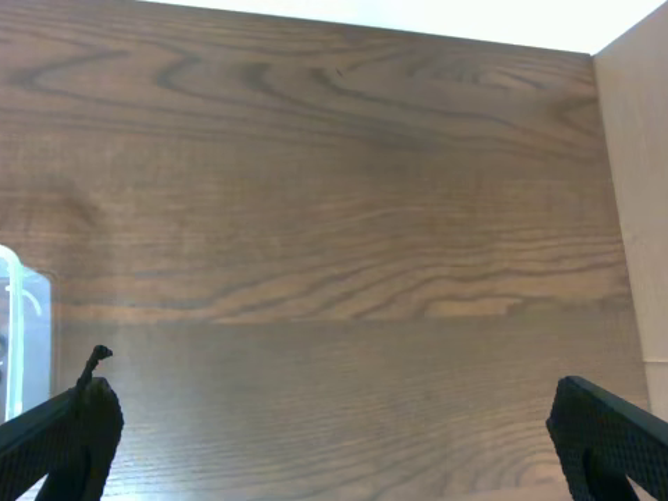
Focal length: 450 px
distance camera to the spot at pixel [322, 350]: 458 millimetres
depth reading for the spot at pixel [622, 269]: 557 millimetres
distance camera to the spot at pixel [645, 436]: 68 millimetres
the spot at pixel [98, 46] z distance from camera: 470 millimetres
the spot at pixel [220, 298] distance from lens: 446 millimetres
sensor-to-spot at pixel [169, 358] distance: 426 millimetres
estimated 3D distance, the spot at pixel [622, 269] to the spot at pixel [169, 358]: 536 millimetres
